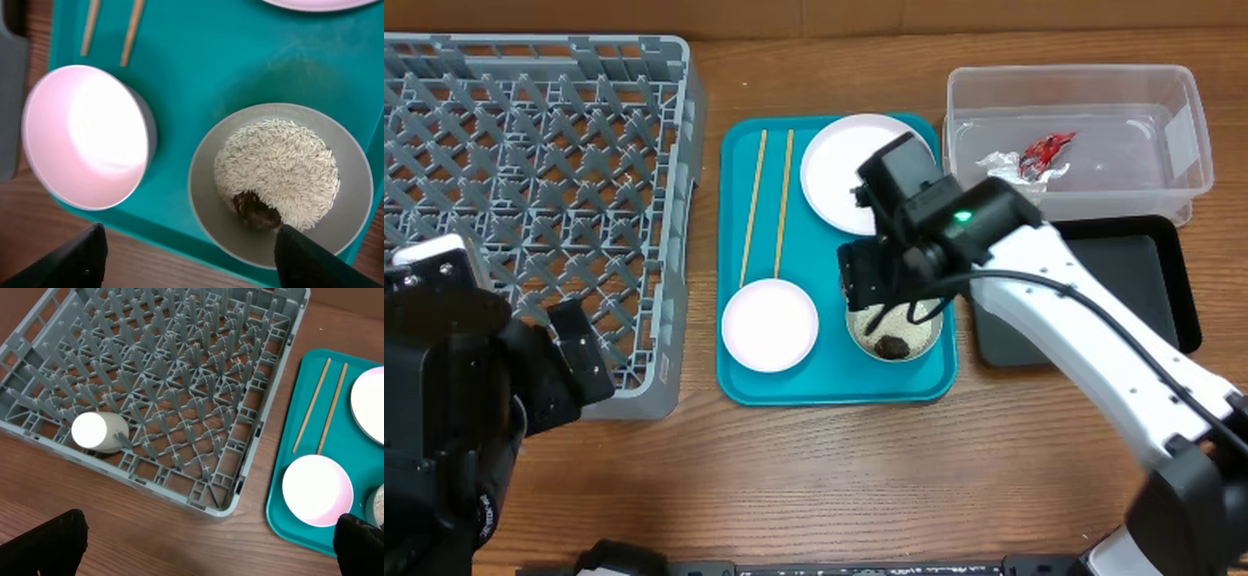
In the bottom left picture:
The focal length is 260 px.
Measure the gap from the fingertips to the white cup near column 98, row 432. Report lengths in millimetres.
=> around 357mm
